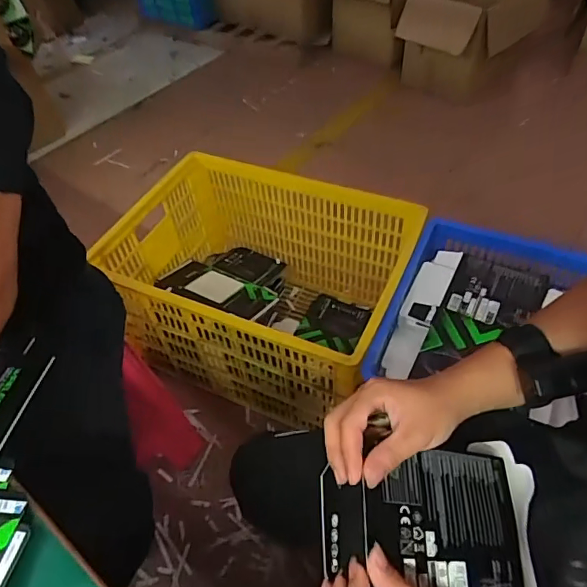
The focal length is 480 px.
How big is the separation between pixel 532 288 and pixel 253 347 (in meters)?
0.608

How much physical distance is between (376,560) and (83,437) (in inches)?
18.43

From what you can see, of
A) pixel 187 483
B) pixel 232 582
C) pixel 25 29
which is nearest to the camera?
pixel 232 582

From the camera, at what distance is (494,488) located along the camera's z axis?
47.5 cm

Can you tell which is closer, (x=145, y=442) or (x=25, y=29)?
(x=145, y=442)

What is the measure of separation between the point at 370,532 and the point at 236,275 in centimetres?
108.9

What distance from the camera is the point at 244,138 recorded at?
8.164 ft

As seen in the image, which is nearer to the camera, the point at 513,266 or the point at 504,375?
the point at 504,375

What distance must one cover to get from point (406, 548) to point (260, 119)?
225.6 cm

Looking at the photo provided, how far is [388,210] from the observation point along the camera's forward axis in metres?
1.147

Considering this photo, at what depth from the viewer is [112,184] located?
2027 mm

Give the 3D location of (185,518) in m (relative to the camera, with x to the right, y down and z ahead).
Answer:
(-0.256, 0.532, 1.127)

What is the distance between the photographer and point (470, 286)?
1.028 metres

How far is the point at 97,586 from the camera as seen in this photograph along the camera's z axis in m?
0.369

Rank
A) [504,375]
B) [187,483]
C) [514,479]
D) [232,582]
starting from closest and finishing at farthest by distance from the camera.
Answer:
[504,375] < [514,479] < [232,582] < [187,483]

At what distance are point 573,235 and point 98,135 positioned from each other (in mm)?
2212

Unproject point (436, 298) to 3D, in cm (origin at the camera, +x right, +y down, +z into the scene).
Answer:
(30.2, 1.1, 101.2)

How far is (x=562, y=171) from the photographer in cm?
218.2

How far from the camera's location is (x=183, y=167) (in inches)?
52.17

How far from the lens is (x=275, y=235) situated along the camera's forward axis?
1.473 metres

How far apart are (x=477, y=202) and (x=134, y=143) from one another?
1.719 meters

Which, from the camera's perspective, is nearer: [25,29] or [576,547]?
[576,547]

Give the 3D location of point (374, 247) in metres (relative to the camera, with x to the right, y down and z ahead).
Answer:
(0.224, -0.128, 1.318)
